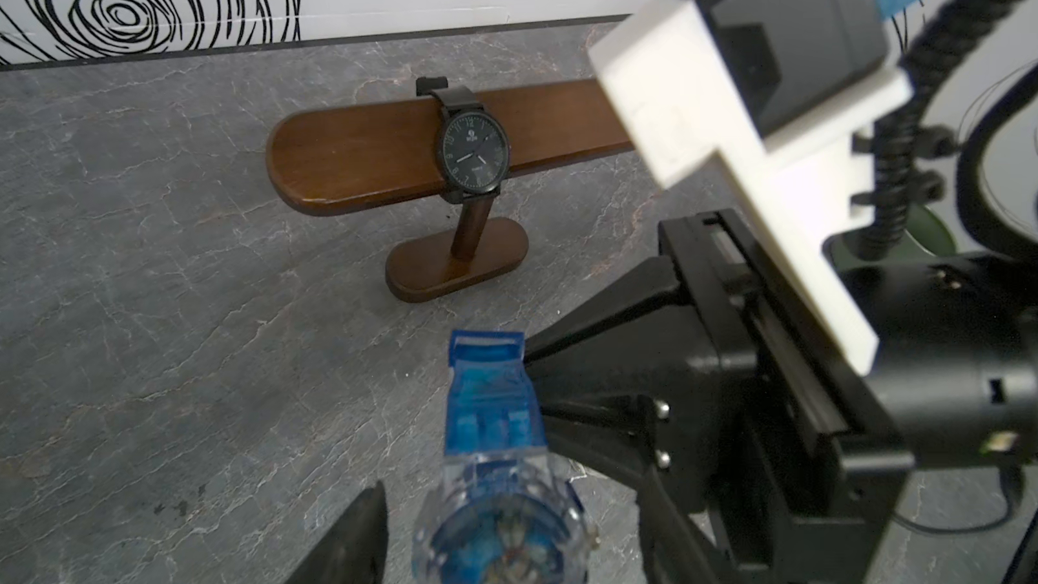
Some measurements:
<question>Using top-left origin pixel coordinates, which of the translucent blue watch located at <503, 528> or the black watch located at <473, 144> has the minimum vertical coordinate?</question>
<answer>The black watch.</answer>
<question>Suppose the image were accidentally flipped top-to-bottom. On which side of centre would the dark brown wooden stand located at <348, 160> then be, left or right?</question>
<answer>Left.</answer>
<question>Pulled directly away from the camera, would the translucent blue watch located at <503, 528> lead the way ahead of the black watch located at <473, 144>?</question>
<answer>No.</answer>
